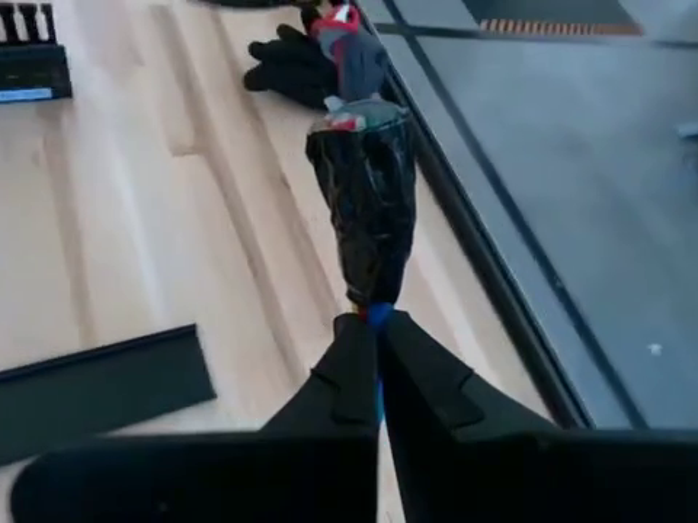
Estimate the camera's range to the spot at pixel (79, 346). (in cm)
Looks like 28.3 cm.

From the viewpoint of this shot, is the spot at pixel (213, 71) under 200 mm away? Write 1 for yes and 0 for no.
0

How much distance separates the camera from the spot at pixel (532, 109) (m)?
It's about 2.073 m away.

